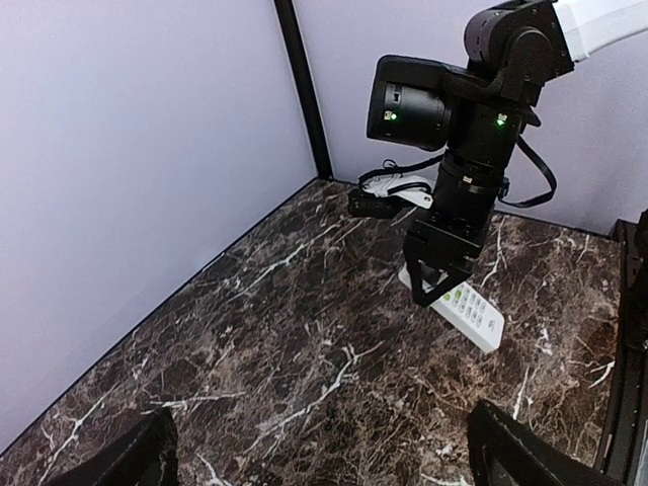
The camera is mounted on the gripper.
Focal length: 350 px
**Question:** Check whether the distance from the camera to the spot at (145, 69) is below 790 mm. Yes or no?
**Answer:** Yes

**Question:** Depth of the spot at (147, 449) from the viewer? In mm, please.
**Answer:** 74 mm

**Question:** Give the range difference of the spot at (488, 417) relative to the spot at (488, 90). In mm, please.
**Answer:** -126 mm

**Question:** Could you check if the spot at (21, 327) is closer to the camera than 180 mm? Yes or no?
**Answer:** No

